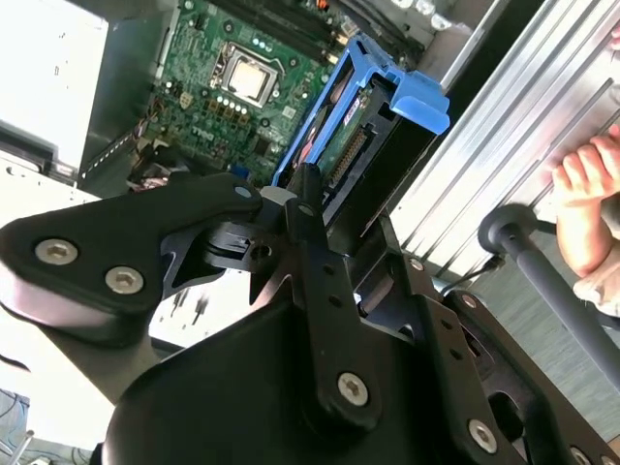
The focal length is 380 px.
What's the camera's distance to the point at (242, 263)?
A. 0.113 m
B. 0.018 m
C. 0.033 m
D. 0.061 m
A.
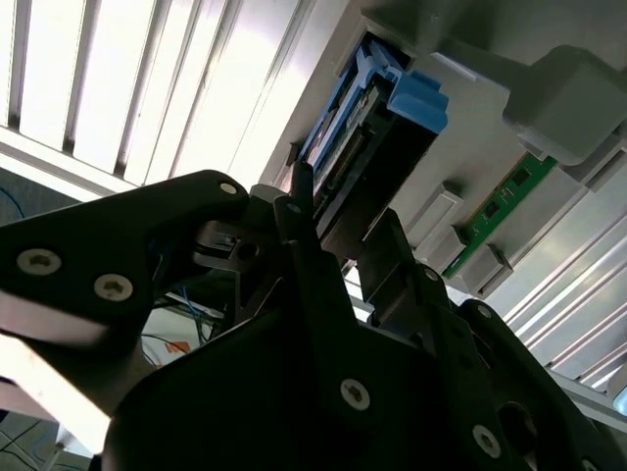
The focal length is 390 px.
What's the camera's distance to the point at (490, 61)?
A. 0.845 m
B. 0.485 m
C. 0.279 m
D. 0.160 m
D.
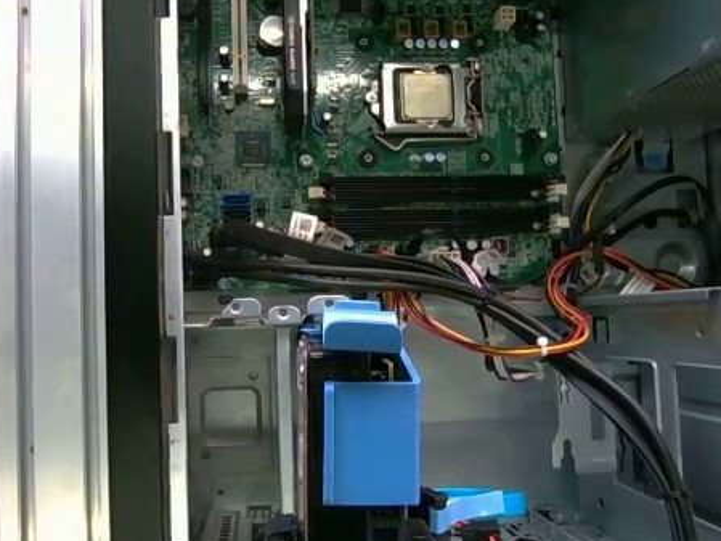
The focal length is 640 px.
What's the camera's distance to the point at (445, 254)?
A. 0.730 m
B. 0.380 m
B.
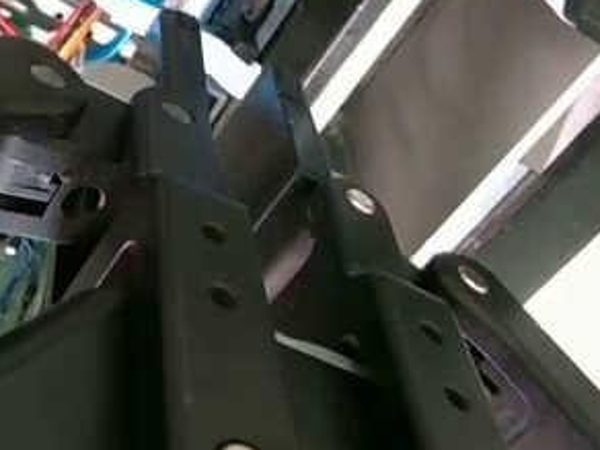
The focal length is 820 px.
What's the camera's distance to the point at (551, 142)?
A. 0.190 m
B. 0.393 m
A.
